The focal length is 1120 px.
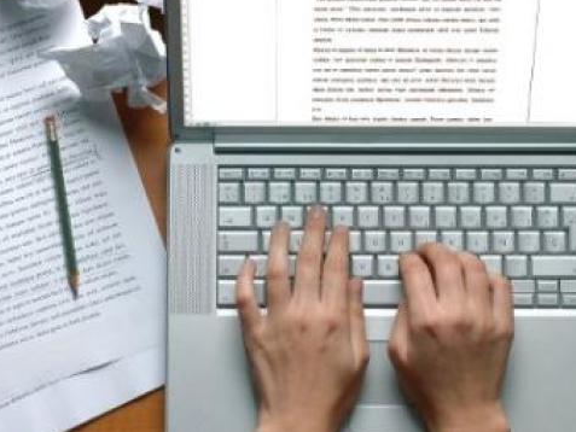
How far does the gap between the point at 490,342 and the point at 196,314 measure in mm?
201

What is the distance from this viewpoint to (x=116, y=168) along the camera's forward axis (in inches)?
31.9

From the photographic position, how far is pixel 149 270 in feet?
2.67

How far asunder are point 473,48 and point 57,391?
38 centimetres

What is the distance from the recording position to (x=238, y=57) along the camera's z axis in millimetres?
757

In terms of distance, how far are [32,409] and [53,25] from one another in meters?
0.28

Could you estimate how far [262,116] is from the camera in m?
0.77

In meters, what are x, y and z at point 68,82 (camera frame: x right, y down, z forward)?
(-0.16, -0.10, 0.81)

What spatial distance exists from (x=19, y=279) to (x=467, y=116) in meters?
0.34

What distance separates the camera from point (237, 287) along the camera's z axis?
0.76 m

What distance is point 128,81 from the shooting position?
0.80 meters

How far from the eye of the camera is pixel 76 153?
81cm

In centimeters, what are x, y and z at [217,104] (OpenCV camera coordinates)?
(-5, -8, 77)

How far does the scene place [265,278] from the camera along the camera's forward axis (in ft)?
2.53

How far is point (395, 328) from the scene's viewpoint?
0.77 m

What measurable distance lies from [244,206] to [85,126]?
0.44 ft

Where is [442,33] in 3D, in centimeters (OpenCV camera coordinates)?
(10, -12, 75)

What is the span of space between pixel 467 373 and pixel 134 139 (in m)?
0.29
